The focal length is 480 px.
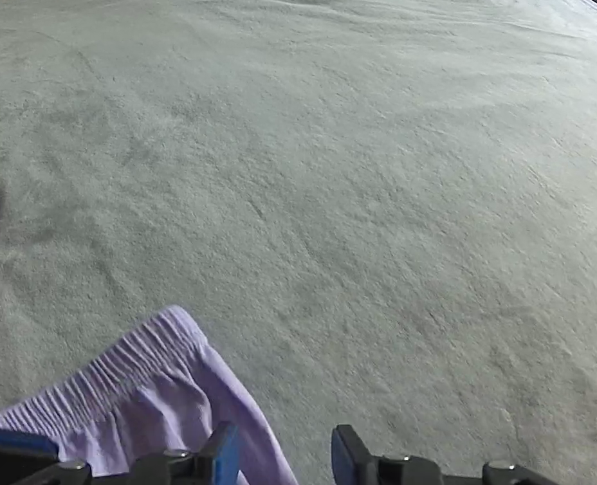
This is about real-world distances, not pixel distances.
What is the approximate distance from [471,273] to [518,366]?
0.193ft

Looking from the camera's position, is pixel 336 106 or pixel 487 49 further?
pixel 487 49

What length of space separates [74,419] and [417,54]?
1.499 ft

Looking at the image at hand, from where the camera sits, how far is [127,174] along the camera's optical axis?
285mm

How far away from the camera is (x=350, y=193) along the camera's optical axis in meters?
0.286

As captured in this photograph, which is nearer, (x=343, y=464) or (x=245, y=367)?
(x=343, y=464)

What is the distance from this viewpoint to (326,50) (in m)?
0.444

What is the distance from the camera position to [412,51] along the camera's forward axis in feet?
1.542

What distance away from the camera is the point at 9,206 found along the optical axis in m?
0.263

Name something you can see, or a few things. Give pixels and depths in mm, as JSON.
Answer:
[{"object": "grey bed", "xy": [377, 181], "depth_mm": 298}]

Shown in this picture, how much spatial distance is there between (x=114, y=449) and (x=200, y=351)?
5.3cm

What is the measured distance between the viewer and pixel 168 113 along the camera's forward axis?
340 mm

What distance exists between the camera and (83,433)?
148 millimetres

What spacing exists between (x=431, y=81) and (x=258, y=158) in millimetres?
212

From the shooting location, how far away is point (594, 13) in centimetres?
90.9

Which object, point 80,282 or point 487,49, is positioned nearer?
point 80,282

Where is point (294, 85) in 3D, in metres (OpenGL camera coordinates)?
(-0.002, 0.130, -0.382)

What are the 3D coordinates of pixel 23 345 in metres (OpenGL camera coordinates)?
(-0.129, -0.044, -0.194)
